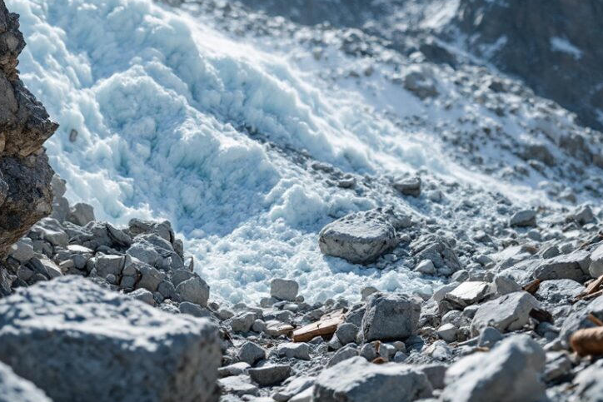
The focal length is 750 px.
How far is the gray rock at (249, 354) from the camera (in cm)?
687.9
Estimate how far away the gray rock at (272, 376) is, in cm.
630.9
